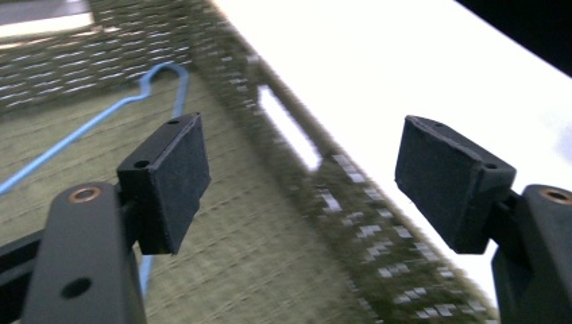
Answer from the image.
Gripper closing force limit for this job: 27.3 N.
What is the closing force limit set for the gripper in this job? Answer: The gripper's closing force limit for this job is 27.3 N.
closer one? the surface at (433,37) / the basket at pixel (270,269)
Reply in plain English. Answer: Going with the basket at pixel (270,269).
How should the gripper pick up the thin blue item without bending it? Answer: Close the fingers gently around a straight section of it and lift slowly, so it doesn't bend or snag on the woven sides.
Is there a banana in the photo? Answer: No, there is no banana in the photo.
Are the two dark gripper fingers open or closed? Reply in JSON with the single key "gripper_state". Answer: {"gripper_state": "open"}
